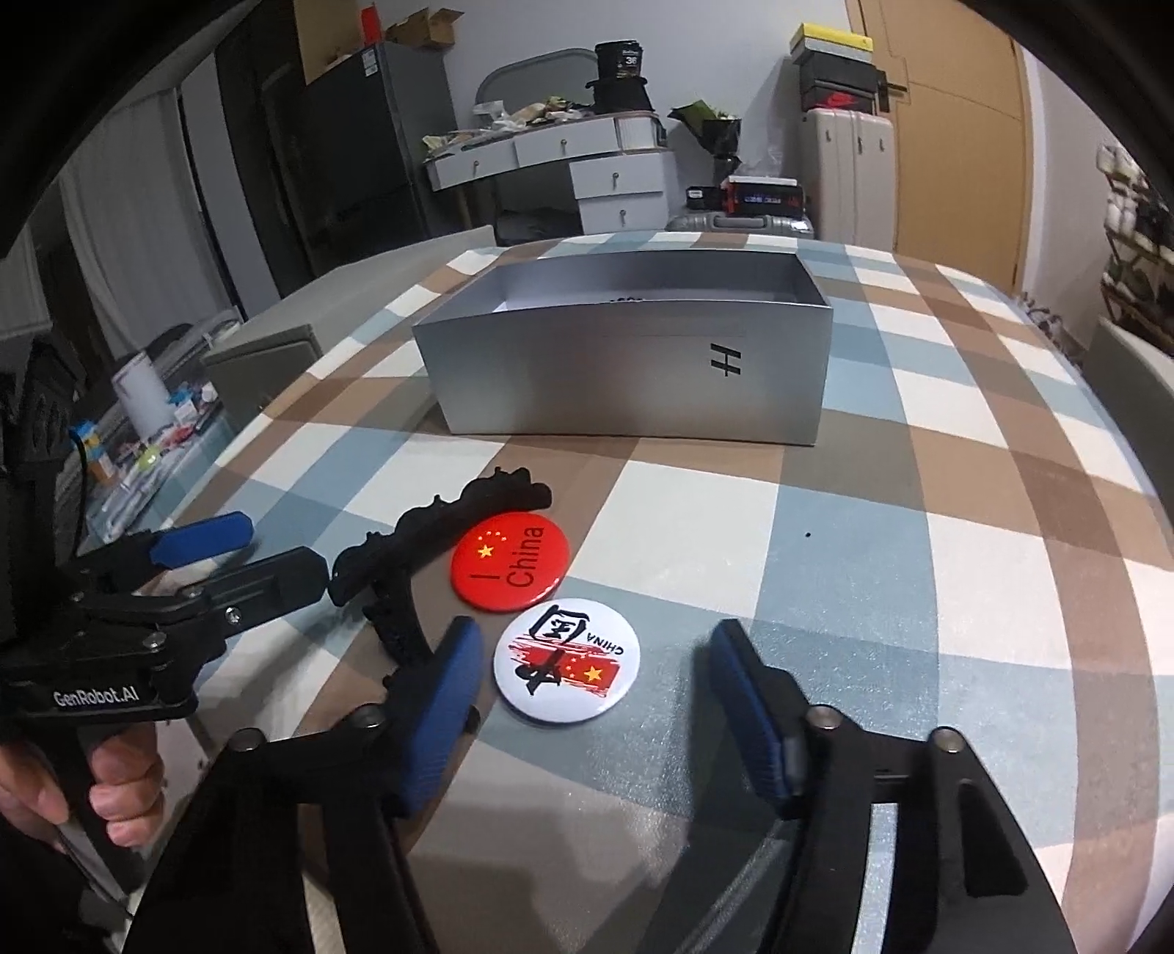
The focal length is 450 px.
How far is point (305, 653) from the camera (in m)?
0.141
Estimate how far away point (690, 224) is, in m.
1.193
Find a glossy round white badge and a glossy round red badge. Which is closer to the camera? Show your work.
Glossy round white badge: pixel (566, 671), depth ≈ 12.0 cm
Glossy round red badge: pixel (512, 568), depth ≈ 15.1 cm
Comparison: 12.0 < 15.1
Closer: glossy round white badge
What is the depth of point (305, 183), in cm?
149.5
